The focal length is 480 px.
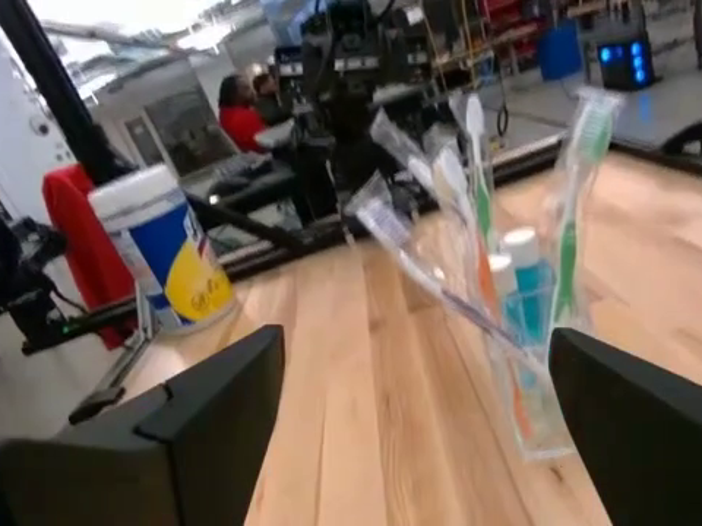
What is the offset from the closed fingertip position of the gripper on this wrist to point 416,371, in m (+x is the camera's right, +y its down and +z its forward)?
(0.039, 0.073, 0.290)

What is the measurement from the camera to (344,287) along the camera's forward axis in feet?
1.989

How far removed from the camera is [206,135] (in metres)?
4.982

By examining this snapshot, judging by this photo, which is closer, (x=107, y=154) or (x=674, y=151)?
(x=674, y=151)

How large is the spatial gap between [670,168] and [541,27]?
570.4 cm

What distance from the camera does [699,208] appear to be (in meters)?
0.460

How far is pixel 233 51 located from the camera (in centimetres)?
493.7

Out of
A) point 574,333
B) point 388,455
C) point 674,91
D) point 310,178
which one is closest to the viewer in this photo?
point 574,333

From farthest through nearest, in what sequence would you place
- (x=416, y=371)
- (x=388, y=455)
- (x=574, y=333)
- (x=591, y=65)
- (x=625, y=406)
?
(x=591, y=65)
(x=416, y=371)
(x=388, y=455)
(x=574, y=333)
(x=625, y=406)

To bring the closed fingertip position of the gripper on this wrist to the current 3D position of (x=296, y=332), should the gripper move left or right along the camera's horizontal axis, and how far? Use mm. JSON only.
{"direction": "left", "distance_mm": 78}

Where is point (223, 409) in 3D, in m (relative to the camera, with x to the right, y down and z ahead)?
(-0.020, 0.023, 0.074)

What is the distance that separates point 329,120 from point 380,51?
0.510 feet

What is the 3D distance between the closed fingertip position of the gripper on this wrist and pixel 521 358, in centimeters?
19.1

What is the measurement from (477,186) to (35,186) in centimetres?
449.2

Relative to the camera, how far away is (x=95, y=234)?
5.818 feet

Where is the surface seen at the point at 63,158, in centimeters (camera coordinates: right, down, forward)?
(-240.0, -87.4, 407.1)

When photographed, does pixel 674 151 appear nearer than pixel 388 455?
No

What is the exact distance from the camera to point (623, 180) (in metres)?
0.586

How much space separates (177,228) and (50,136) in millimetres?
4204

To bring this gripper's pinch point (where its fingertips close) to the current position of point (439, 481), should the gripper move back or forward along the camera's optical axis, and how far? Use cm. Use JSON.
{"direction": "forward", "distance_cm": 18.3}

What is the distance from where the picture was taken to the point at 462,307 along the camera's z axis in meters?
0.274

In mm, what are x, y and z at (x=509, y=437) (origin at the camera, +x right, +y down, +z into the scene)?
(103, 113, 301)

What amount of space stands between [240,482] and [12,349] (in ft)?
13.972

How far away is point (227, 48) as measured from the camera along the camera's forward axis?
490.9cm

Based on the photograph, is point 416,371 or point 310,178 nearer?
point 416,371

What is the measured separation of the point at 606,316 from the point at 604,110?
19.4 cm

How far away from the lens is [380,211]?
28.0 cm
